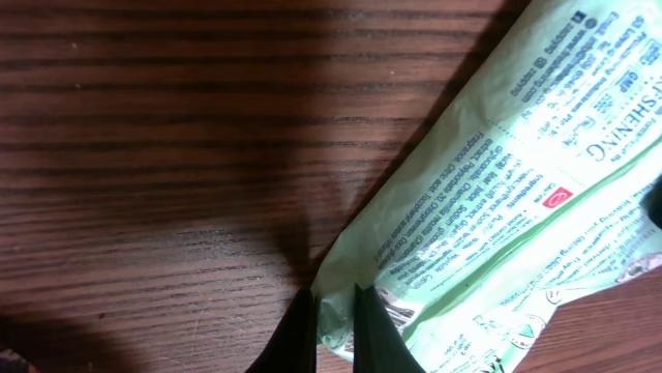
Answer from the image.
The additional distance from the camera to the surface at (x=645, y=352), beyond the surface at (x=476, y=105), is 96 millimetres.
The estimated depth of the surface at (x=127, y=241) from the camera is 82 millimetres.
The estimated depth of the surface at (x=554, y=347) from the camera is 149 millimetres.
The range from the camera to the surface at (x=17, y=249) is 78 millimetres.
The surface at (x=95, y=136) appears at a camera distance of 69 millimetres.
